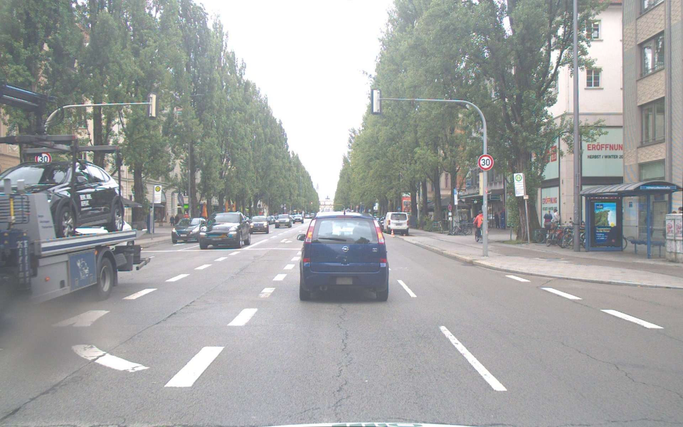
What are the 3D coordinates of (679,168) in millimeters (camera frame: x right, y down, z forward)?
(16726, -2005, 28922)

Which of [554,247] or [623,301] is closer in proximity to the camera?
[623,301]

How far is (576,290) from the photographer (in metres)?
12.4

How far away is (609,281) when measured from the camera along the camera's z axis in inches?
561

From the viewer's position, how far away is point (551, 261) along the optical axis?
19547mm

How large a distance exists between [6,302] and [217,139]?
72.4 m

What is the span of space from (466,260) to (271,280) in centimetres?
934

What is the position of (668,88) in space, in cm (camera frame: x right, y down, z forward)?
(1661, -596, 2963)

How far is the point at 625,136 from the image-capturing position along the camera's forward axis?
1342 inches

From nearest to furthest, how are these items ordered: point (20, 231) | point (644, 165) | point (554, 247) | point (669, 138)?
point (20, 231), point (554, 247), point (669, 138), point (644, 165)

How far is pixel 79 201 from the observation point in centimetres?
1052

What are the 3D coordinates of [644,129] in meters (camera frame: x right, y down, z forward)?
(16.88, -4.36, 32.63)

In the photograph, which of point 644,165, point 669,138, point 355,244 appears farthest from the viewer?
point 644,165

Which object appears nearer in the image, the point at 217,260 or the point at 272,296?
the point at 272,296

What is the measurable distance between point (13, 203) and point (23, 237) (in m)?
0.87

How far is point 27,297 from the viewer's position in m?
8.17

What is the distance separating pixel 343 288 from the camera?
9.88m

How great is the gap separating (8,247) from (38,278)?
23.2 inches

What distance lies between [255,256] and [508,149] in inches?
676

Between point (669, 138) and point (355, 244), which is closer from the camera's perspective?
point (355, 244)

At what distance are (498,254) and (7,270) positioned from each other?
18.1 metres

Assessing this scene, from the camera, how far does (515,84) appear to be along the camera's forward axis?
1214 inches

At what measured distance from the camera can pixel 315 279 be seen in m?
9.97
